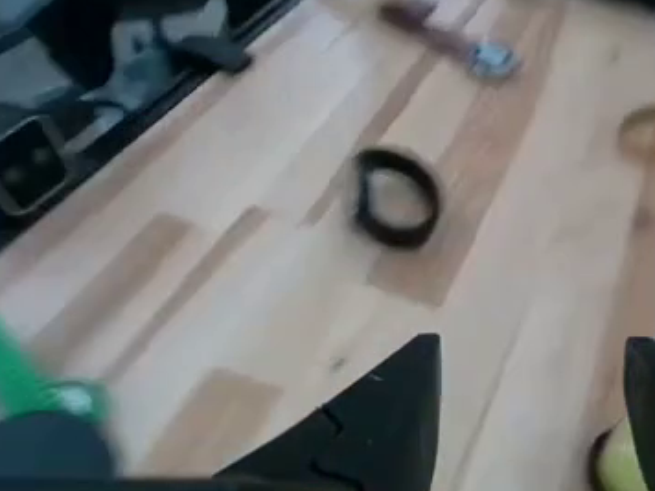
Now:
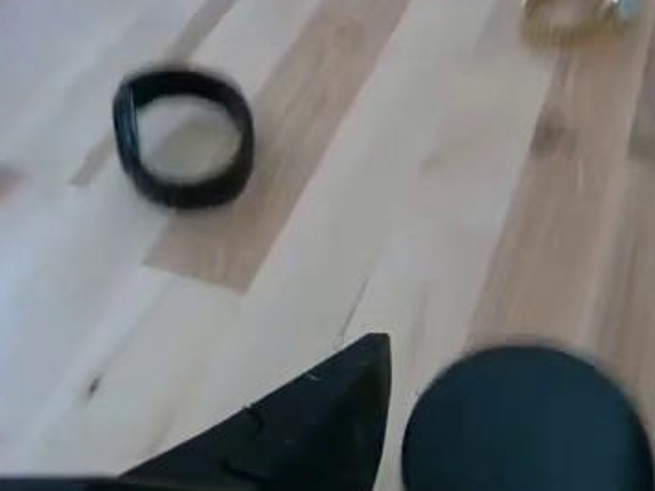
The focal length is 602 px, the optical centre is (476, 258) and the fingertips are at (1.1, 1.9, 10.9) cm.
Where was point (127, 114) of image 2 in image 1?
[362, 178]
